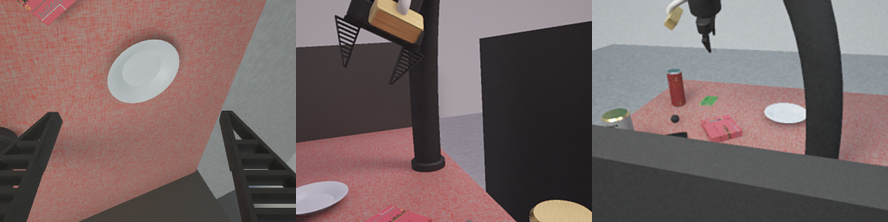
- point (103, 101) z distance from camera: 459 mm
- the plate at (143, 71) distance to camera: 441 mm
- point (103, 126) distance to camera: 513 mm
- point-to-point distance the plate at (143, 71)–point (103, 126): 154 mm
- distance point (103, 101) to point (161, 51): 147 mm
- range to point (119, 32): 365 mm
